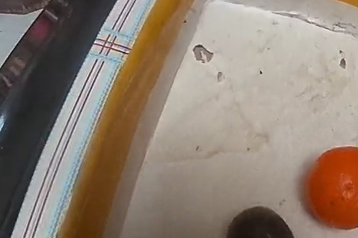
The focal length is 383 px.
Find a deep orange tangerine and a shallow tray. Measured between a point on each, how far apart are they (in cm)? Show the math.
Deep orange tangerine: at (344, 187), depth ≈ 14.6 cm
Shallow tray: at (123, 131), depth ≈ 13.6 cm
Gap in the image plane ≈ 8.8 cm
Depth gap = 14.6 - 13.6 = 1.0 cm
Total distance = √(gap in the image plane² + depth gap²) = √(8.8² + 1.0²) = 8.9 cm
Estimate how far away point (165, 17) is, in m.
0.154
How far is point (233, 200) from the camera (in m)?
0.166
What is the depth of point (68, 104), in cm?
17.7
